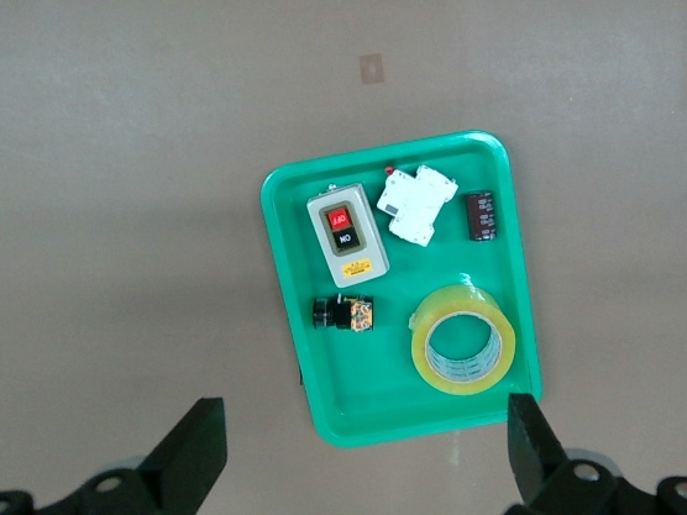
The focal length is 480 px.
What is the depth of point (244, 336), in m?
0.563
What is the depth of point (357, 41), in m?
0.503
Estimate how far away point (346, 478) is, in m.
0.597
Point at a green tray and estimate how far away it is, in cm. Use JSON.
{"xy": [371, 390], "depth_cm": 57.3}
